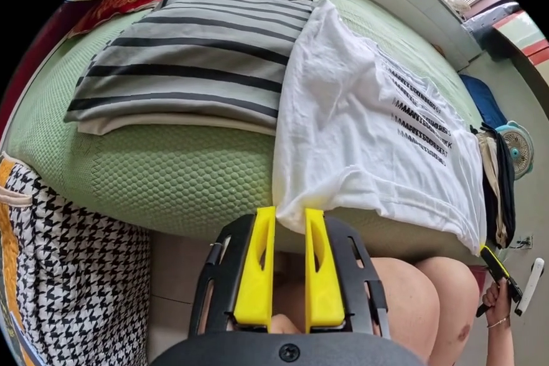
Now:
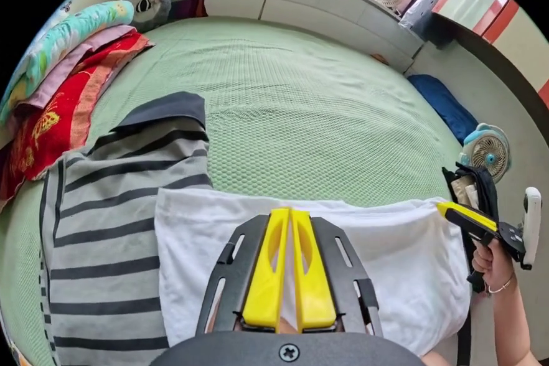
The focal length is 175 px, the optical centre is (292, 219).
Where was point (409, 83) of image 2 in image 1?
[459, 78]
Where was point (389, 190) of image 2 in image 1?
[425, 94]
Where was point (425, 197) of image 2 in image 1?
[452, 123]
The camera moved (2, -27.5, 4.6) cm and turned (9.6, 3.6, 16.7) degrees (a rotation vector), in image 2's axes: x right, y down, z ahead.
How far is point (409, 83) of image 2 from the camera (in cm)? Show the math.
Match in image 1: (459, 78)
Lens distortion: too large to triangulate
Depth by eye ≈ 94.6 cm
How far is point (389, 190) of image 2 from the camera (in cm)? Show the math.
Match in image 1: (425, 94)
Lens distortion: too large to triangulate
Depth by eye ≈ 31.2 cm
